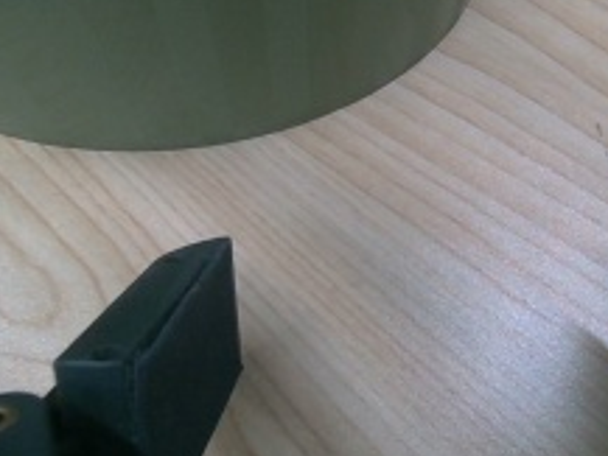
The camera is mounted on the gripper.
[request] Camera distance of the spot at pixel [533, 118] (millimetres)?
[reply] Maybe 130 millimetres.
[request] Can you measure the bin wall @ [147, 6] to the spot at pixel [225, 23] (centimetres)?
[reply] Straight line: 1.1 centimetres.
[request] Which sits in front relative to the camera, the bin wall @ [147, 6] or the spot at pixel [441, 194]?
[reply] Going with the bin wall @ [147, 6].
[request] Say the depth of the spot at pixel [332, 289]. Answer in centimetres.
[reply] It's 11.2 centimetres away.
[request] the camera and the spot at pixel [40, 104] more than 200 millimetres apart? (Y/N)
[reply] N
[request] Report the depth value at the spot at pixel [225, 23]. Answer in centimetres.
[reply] Looks like 8.9 centimetres.
